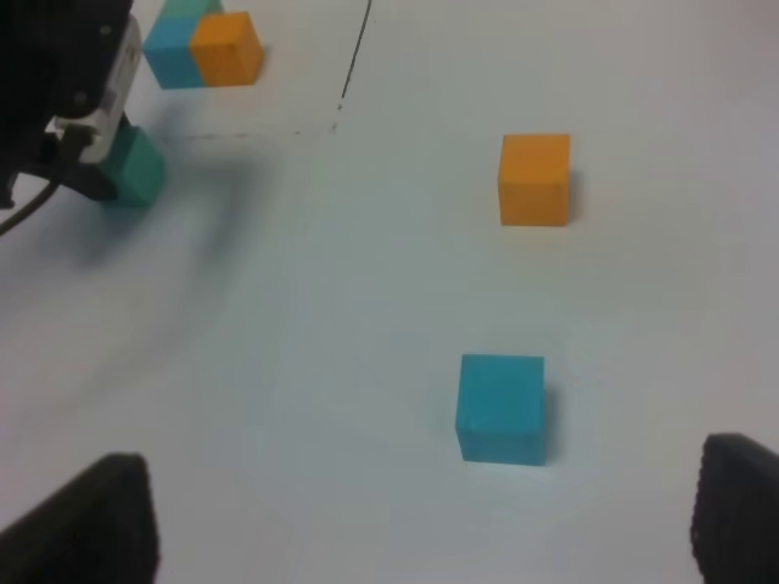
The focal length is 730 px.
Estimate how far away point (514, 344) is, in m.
0.417
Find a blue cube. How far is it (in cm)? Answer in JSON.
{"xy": [499, 408], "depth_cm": 35.3}
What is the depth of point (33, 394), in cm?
45.9
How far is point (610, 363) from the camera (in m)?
0.399
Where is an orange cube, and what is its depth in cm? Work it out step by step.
Location: (534, 179)
Edges: (534, 134), (534, 225)
Apparent size = 225 - 134 = 91 px
Real size ≈ 5.6 cm
Distance = focal length × real size / apparent size = 730 × 5.6 / 91 = 44.9 cm
